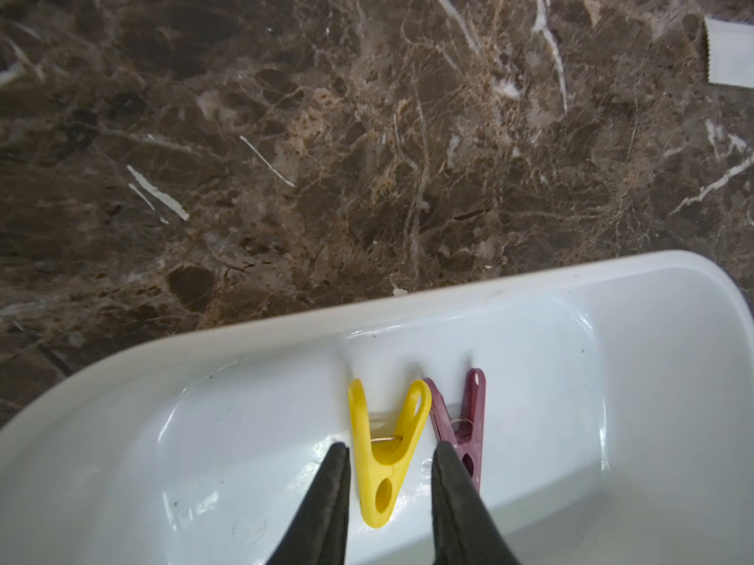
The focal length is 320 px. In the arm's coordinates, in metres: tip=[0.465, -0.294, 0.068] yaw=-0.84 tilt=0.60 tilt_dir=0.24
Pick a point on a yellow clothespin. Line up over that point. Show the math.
Yellow clothespin: at (382, 470)
Where the gripper would land: (362, 419)
Error right in the image ≈ 0.007 m
Error up in the image ≈ -0.018 m
Image right, in the arm's axes = (cos(yaw), sin(yaw)) = (cos(-0.84), sin(-0.84)) = (0.667, -0.745)
Image up, in the arm's axes = (-sin(yaw), cos(yaw)) = (0.745, 0.667)
Move = error right · image right + error up · image up = 0.007 · (0.667, -0.745) + (-0.018) · (0.745, 0.667) = (-0.009, -0.017) m
Goal = tip + move = (0.465, -0.294) + (-0.009, -0.017) = (0.456, -0.311) m
Distance to move = √((-0.009)² + (-0.017)²) = 0.019 m
Lined up before the move (within 0.02 m)? 0.019 < 0.02, so yes
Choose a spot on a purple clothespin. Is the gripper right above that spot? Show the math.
Purple clothespin: at (467, 420)
Where the gripper would land: (362, 419)
Error right in the image ≈ 0.051 m
Error up in the image ≈ -0.007 m
Image right, in the arm's axes = (cos(yaw), sin(yaw)) = (cos(-0.84), sin(-0.84)) = (0.667, -0.745)
Image up, in the arm's axes = (-sin(yaw), cos(yaw)) = (0.745, 0.667)
Move = error right · image right + error up · image up = 0.051 · (0.667, -0.745) + (-0.007) · (0.745, 0.667) = (0.029, -0.043) m
Goal = tip + move = (0.465, -0.294) + (0.029, -0.043) = (0.494, -0.337) m
Distance to move = √(0.029² + (-0.043)²) = 0.052 m
Lined up (within 0.02 m)? 0.052 ≥ 0.02, so no
